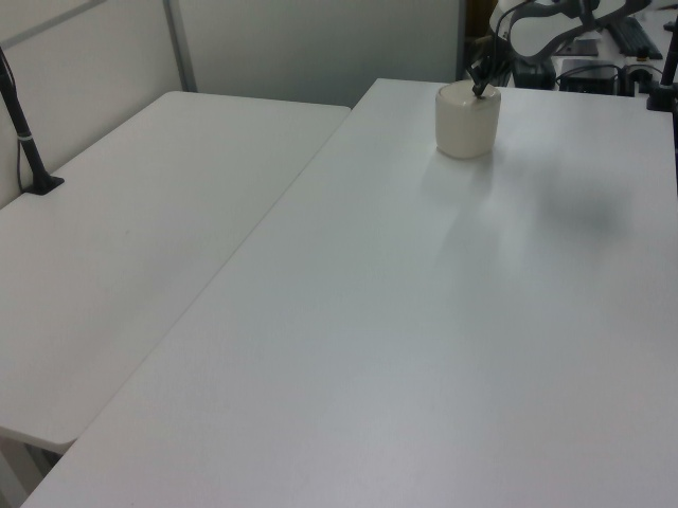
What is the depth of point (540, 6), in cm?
108.8
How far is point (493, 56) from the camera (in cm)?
130.2
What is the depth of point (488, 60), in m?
1.323
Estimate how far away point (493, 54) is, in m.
1.299
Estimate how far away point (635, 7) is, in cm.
97.7
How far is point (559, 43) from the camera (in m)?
1.083
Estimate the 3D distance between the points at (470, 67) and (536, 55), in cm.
23.5
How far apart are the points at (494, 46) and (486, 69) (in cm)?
7.1
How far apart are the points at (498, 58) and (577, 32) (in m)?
0.263
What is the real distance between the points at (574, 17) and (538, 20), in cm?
6.3
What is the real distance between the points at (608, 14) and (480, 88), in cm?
42.4
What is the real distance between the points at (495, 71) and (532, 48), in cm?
26.3
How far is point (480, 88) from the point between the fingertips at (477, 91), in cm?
2.4
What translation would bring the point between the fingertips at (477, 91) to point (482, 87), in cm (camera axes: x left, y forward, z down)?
-0.5, -3.0, -0.2
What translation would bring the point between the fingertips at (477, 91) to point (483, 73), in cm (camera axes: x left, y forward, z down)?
0.0, -6.5, -2.2
